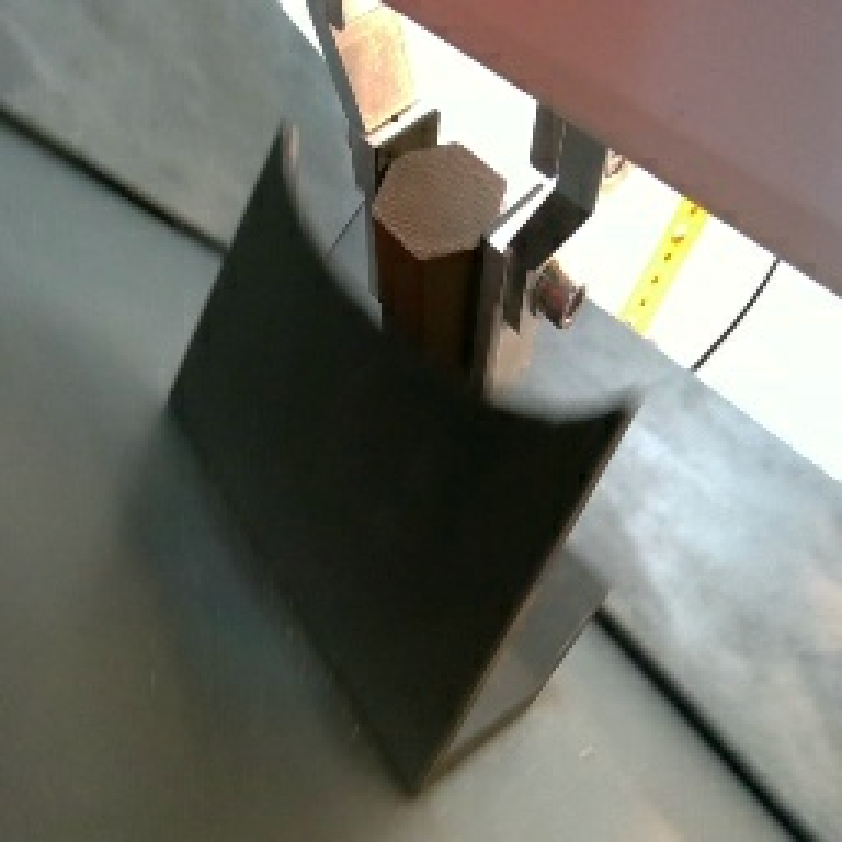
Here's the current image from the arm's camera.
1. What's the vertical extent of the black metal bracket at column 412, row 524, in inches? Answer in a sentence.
I'd say 2.5 in.
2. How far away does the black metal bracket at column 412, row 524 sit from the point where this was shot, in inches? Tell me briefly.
4.5 in, roughly.
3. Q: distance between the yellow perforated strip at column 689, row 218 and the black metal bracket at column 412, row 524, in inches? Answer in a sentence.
It's about 19.0 in.
